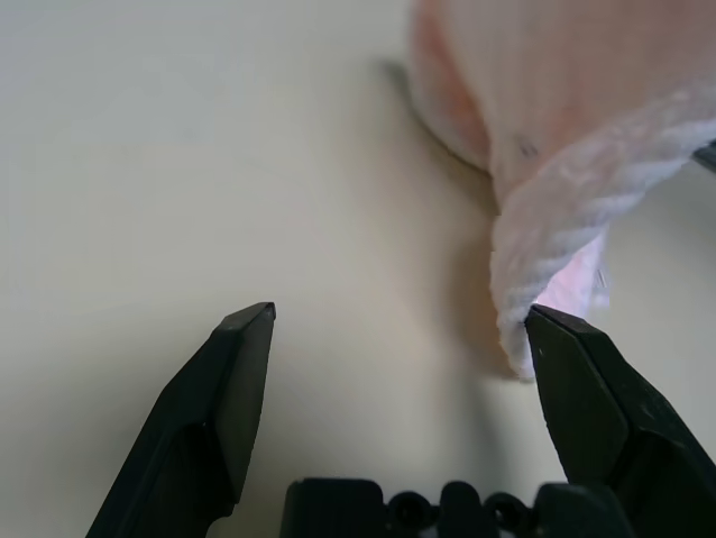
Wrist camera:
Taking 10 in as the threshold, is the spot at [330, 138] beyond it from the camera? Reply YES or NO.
NO.

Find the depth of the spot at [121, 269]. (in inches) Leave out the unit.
5.7

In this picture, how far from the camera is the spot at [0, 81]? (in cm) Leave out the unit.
18.6

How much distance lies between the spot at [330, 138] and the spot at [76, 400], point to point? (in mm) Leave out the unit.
154

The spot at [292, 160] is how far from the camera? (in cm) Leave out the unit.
20.0

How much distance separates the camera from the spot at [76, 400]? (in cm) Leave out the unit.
11.6

